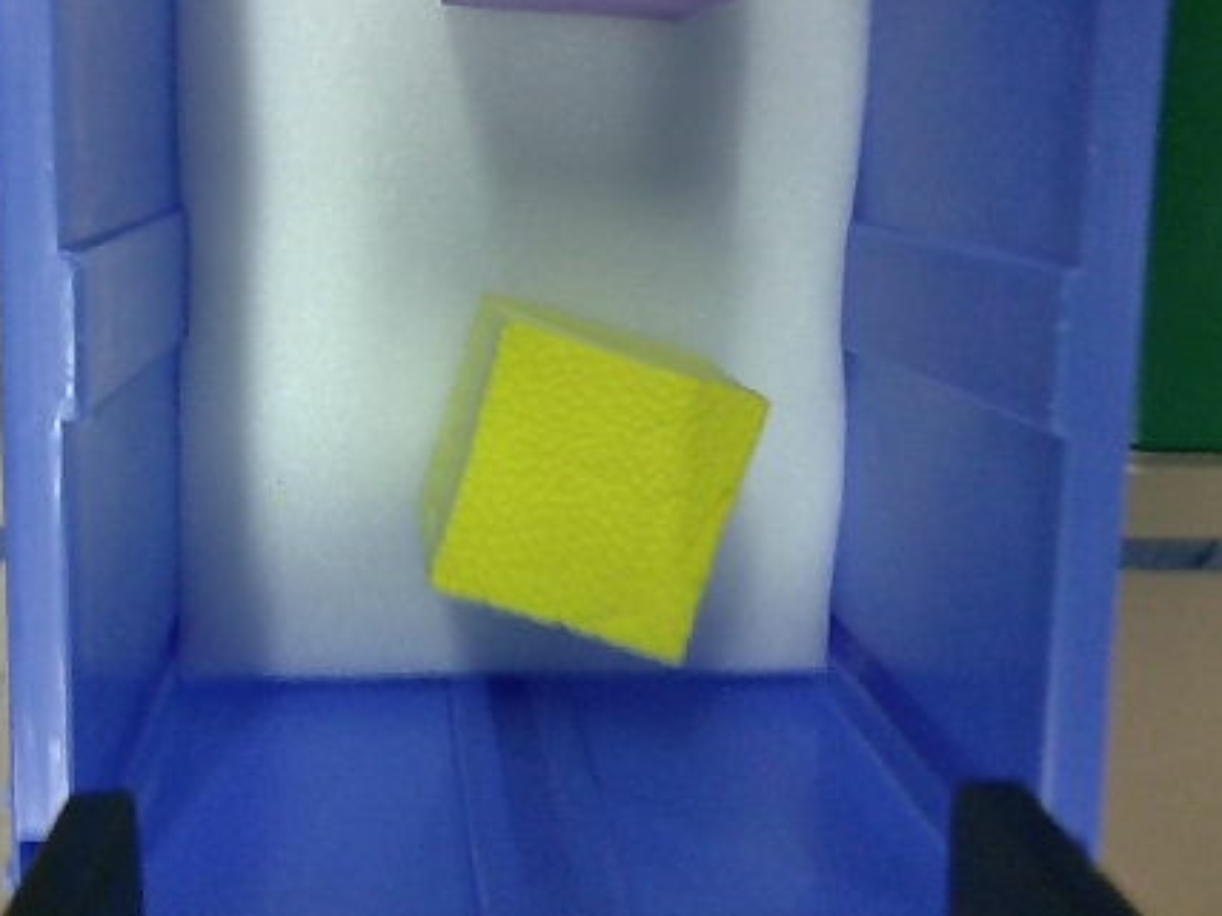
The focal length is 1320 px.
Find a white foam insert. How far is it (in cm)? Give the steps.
Location: (402, 156)
Endpoints: (184, 164), (854, 164)
Apparent size = 854 − 184 = 670 px
Physical size ≈ 17.1 cm
Distance from the camera = focal length × physical size ÷ apparent size = 1320 × 17.1 ÷ 670 = 33.7 cm
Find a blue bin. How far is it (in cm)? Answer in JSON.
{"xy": [673, 843], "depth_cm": 28.3}
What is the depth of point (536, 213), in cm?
33.9
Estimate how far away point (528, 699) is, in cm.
34.7
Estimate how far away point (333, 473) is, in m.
0.34
